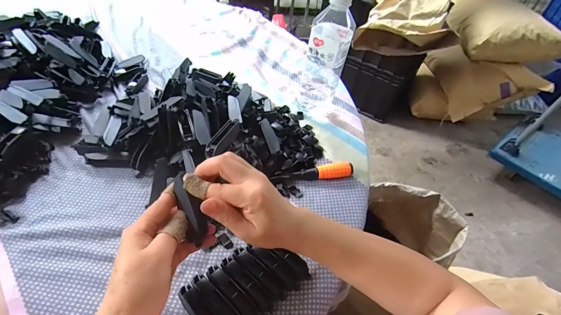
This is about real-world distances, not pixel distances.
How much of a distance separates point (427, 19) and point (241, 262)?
1.560 meters

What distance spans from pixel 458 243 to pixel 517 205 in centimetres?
131.3

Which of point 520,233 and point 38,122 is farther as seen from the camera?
point 520,233

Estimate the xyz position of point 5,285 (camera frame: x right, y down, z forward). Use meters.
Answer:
(-0.296, 0.138, 0.304)

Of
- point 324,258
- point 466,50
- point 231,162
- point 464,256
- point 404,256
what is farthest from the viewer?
point 466,50

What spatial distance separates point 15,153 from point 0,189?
53mm

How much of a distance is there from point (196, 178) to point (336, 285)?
0.207 meters

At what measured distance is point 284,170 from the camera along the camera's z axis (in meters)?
0.458

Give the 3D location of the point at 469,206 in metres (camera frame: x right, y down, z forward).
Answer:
(0.950, 0.248, 1.605)

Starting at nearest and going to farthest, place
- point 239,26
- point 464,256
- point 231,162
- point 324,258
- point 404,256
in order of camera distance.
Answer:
point 231,162 → point 324,258 → point 404,256 → point 239,26 → point 464,256

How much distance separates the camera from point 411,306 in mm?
341

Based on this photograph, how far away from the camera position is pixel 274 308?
0.330 metres

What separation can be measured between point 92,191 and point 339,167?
358 mm

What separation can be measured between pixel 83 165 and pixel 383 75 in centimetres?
169.0

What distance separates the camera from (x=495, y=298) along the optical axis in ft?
2.798

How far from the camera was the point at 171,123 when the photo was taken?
1.373 ft

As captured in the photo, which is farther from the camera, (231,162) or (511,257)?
(511,257)

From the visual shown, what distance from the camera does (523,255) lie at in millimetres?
1436

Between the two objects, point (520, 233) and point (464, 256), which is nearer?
point (464, 256)

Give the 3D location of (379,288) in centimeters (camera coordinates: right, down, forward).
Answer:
(10.8, 14.4, 34.2)

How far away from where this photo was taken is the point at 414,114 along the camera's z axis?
2.009 metres

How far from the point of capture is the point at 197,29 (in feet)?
2.544

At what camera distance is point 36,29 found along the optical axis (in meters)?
0.550
